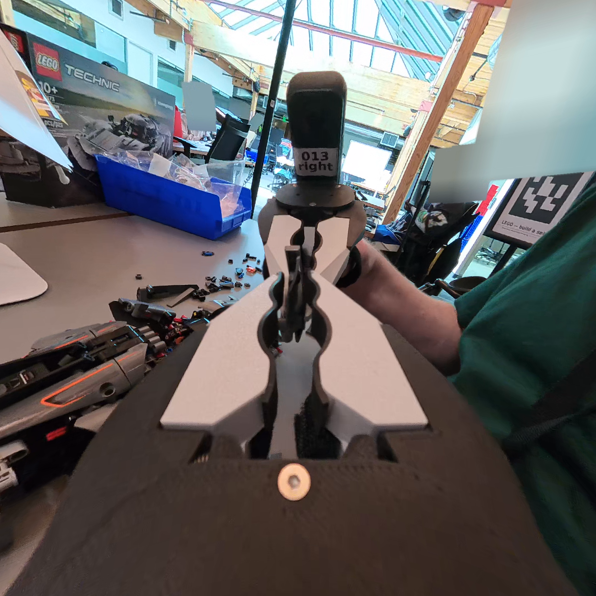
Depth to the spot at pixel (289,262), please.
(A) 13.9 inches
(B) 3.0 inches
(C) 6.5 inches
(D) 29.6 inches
(C)
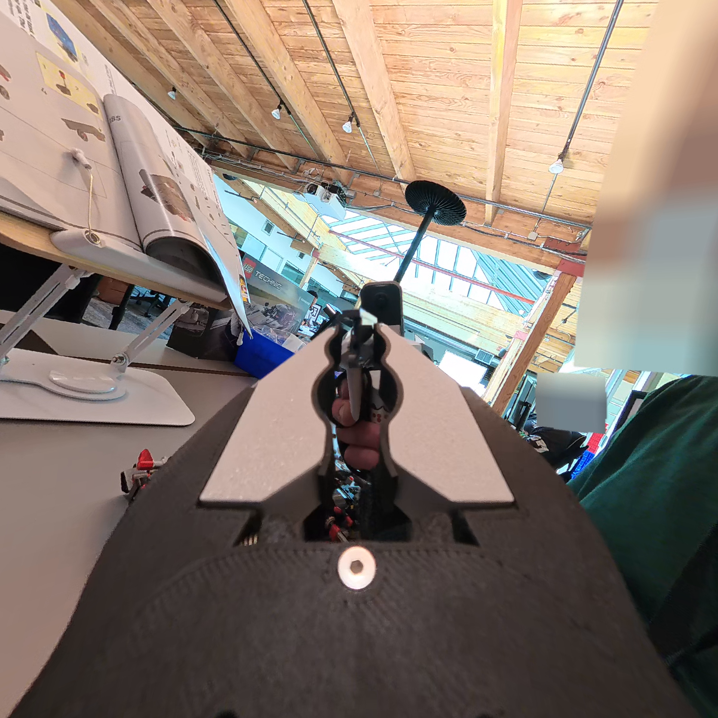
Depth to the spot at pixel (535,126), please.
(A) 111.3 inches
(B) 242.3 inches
(A)
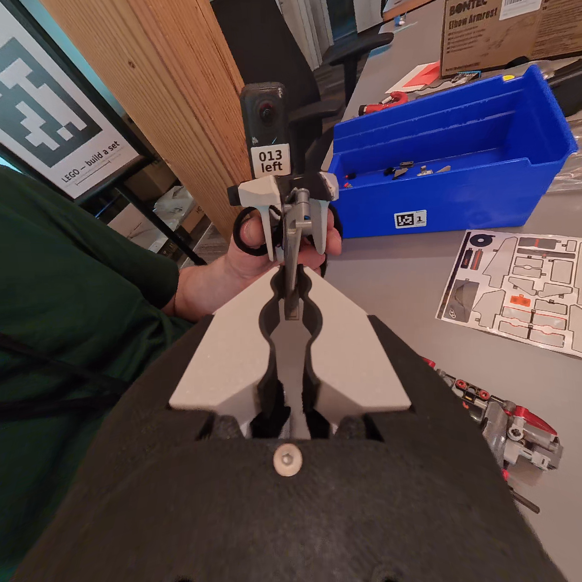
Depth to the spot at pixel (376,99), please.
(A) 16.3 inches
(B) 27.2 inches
(B)
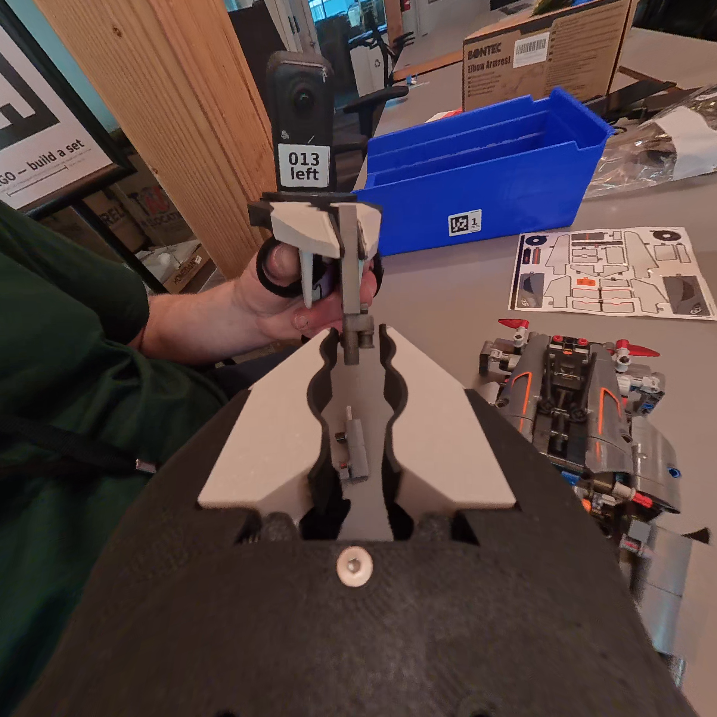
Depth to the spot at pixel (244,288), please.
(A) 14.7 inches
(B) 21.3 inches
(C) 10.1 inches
(C)
